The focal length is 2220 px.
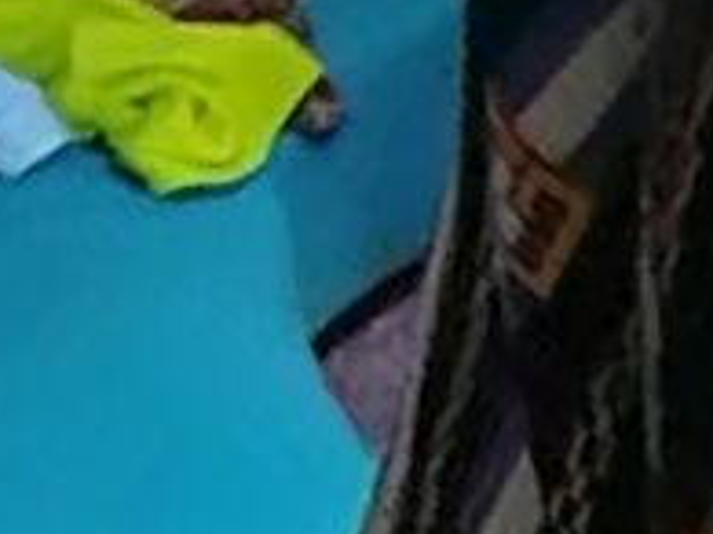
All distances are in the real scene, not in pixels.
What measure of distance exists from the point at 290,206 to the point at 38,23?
0.263 meters

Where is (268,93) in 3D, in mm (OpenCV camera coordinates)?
(-74, -146, 1878)

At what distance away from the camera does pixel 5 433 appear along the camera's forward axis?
1.578 m

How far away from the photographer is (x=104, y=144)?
1795mm

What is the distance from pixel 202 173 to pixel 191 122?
44mm

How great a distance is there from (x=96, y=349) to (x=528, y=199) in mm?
1449

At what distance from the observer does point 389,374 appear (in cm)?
230.3

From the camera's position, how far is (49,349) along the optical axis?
1670 millimetres

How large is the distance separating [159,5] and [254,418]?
389 millimetres

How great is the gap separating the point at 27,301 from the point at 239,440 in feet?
0.634

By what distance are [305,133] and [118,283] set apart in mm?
249

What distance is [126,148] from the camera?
1.789m

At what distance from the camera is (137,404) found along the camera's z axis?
168.0 centimetres

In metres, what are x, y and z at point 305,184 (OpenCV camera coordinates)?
(-0.043, -0.069, 1.867)

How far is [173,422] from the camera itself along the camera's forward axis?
5.519ft

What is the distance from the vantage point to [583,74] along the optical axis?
0.251 metres

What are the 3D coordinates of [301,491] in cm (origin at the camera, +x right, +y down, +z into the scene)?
(-4.2, 17.1, 169.0)

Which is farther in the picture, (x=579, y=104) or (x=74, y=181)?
(x=74, y=181)

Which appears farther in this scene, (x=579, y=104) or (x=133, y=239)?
(x=133, y=239)

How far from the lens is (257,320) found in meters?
1.771
